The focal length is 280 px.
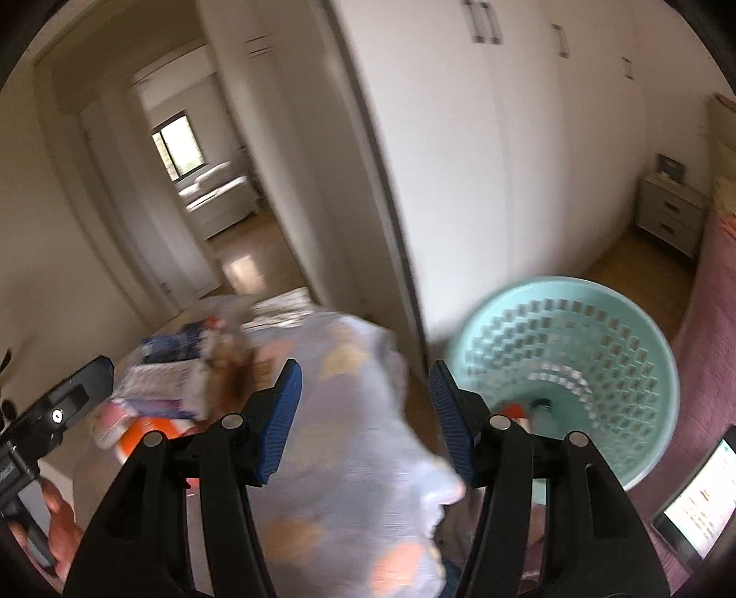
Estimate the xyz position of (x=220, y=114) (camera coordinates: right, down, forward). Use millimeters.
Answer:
(-2579, -3242, 3708)

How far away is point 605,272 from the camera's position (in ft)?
3.685

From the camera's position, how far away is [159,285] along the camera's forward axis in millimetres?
1989

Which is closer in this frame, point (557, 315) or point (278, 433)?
point (278, 433)

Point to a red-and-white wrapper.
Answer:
(513, 411)

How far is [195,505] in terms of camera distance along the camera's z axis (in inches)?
7.52

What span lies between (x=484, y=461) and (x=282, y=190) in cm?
108.1

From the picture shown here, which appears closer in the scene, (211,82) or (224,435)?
(224,435)

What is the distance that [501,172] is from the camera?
0.611 meters

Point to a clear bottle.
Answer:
[543, 407]

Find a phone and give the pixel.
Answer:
(699, 497)

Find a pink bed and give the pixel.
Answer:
(709, 368)

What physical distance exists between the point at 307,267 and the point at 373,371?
3.156 feet

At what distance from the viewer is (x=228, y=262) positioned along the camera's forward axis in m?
2.630

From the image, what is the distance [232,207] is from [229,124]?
2.030m

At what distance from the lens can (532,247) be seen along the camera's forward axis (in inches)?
32.51

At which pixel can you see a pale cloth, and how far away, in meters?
(364, 442), 0.216 meters

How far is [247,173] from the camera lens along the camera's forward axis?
383.6 cm

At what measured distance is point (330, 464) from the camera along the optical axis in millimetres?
208

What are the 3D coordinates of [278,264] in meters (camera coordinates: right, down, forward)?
(-0.724, -0.280, 2.240)

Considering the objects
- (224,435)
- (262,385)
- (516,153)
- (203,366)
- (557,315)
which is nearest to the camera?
(224,435)

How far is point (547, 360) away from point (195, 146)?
561.6 centimetres
